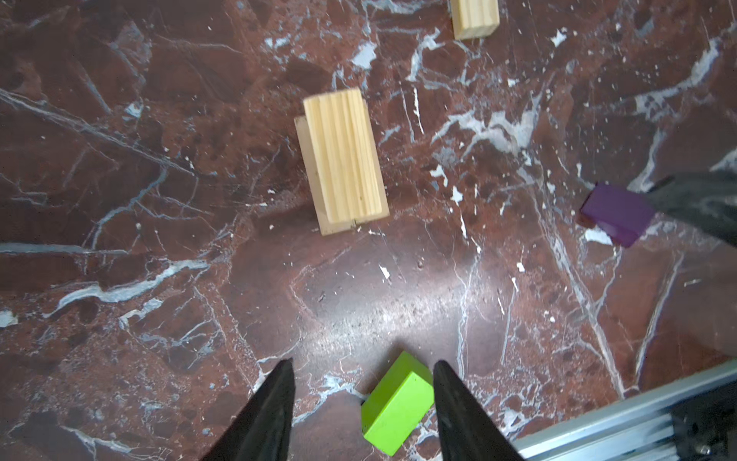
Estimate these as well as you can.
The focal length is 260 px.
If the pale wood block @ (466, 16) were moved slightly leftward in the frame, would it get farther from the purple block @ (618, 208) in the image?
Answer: yes
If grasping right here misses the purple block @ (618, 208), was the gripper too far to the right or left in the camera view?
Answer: left
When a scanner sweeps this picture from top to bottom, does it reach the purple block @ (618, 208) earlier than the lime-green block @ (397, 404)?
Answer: yes
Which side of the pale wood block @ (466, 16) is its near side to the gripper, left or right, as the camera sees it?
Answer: left
